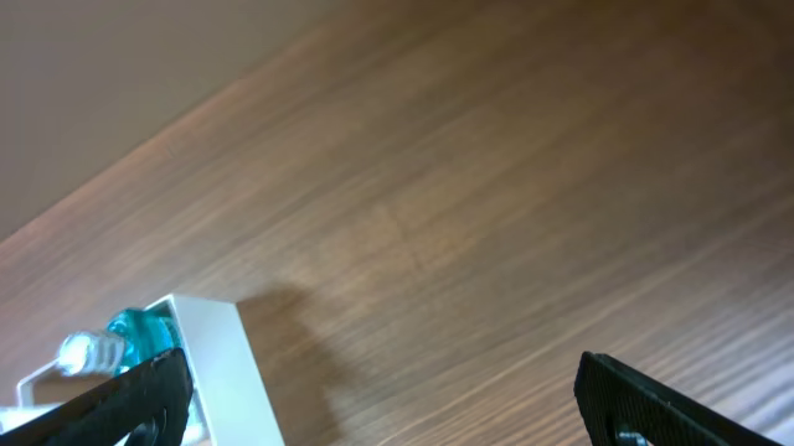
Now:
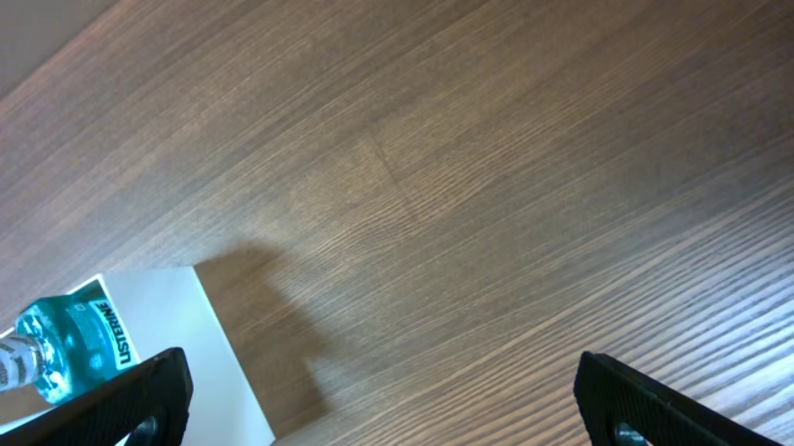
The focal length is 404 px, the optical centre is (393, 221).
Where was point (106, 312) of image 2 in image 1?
[169, 327]
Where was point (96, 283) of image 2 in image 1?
[165, 302]
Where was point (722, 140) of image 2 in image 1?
[665, 207]
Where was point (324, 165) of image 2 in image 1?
[349, 224]
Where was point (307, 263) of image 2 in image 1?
[330, 303]
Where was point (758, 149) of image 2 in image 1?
[694, 214]
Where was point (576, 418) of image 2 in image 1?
[561, 445]
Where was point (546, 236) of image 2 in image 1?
[528, 282]
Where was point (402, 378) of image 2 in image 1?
[406, 406]
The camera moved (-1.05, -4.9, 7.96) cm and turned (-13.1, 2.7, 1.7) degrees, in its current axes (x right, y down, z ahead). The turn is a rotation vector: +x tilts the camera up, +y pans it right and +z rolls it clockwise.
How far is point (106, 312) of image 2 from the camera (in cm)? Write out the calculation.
In image 1: (169, 327)
Lens distortion: small
Corrected for the turn = (169, 327) rotated by (13.1, -2.7, -1.7) degrees = (154, 241)
Parallax in y = 241 - 312 = -71 px
Pixels from centre = 241 - 221 = 20 px
Depth = (focal length * move down - pixels from centre * move ahead) / parallax = (404 * (-4.9) - 20 * 7.96) / (-71) = (-1979.6 - 159.2) / (-71) = -2138.8 / (-71) = 30.1 cm
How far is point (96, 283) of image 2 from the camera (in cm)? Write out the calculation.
In image 1: (165, 302)
Lens distortion: small
Corrected for the turn = (165, 302) rotated by (13.1, -2.7, -1.7) degrees = (146, 217)
Parallax in y = 217 - 283 = -66 px
Pixels from centre = 217 - 221 = -4 px
Depth = (focal length * move down - pixels from centre * move ahead) / parallax = (404 * (-4.9) - (-4) * 7.96) / (-66) = (-1979.6 - (-31.84)) / (-66) = -1947.76 / (-66) = 29.5 cm
